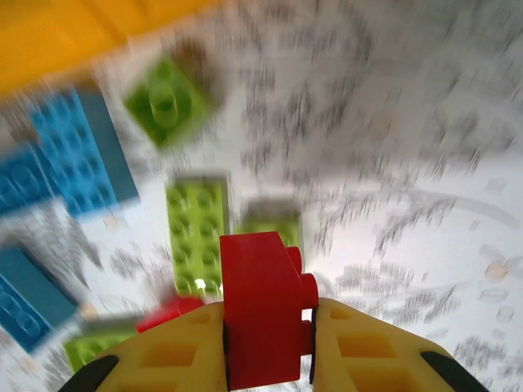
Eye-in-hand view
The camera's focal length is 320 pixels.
Could you tell me the width of the lime green lego at (167, 104)? In cm, please. A rough figure will do. Say it as you would aloud.
three centimetres
Straight-line distance, the square lime brick at (80, 349) to the lime green lego at (167, 104)? In cm, please. A rough figure will do. Say it as you would aloud.
seventeen centimetres
Quick one: the square lime brick at (80, 349) or the lime green lego at (167, 104), which is farther out from the camera?
the square lime brick
